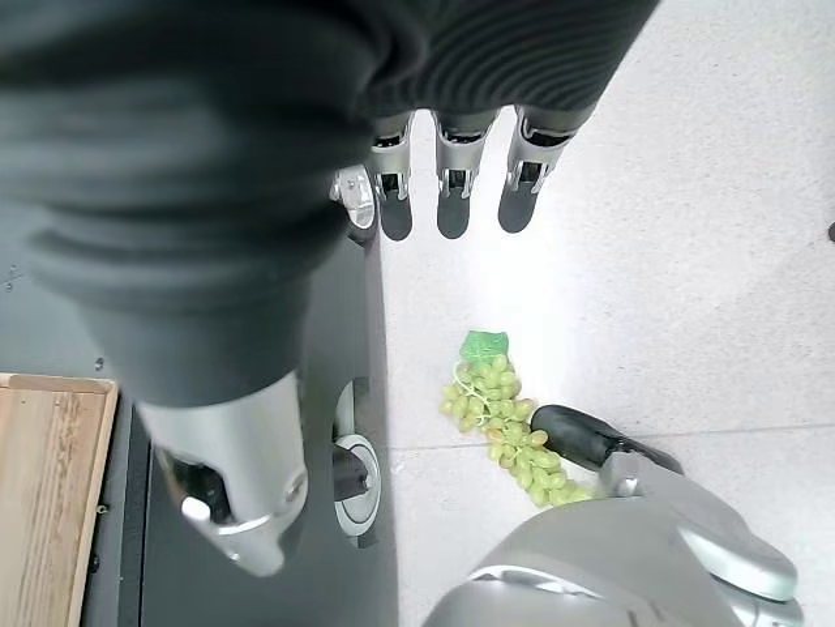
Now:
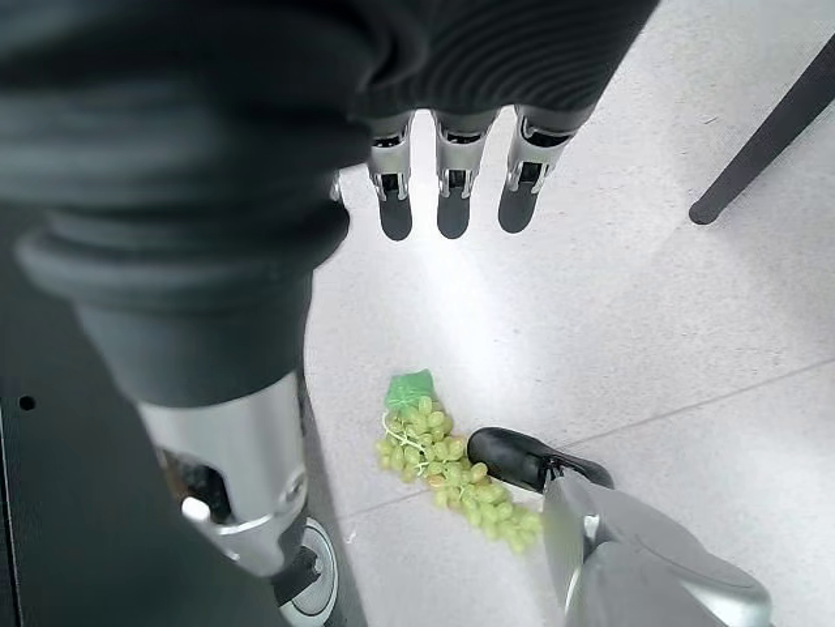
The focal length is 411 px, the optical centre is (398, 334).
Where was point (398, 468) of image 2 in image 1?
[458, 416]
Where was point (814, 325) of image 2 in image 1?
out of view
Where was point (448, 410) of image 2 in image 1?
[518, 376]
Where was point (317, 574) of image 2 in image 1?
[366, 488]
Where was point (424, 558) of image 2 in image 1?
[463, 506]
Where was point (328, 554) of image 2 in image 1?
[376, 475]
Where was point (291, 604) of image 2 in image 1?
[342, 505]
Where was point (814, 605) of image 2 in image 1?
out of view
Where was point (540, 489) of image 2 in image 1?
[601, 466]
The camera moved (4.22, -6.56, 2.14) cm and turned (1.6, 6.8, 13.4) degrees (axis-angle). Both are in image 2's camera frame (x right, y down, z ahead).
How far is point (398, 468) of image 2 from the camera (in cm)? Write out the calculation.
Match in image 1: (458, 416)
Lens distortion: small
With the camera's turn undone = (458, 416) rotated by (-1.6, -6.8, -13.4) degrees = (428, 416)
Shift in y = 416 − 468 = -52 px
Pixels from centre = 416 − 334 = 82 px
Depth = (focal length × move down − pixels from centre × move ahead) / shift = (411 × (-6.56) − 82 × 2.14) / (-52) = (-2696.16 − 175.48) / (-52) = -2871.64 / (-52) = 55.2 cm
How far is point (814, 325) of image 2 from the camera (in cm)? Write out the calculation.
Match in image 1: out of view, so can't triangulate
Depth ≈ 47.7 cm
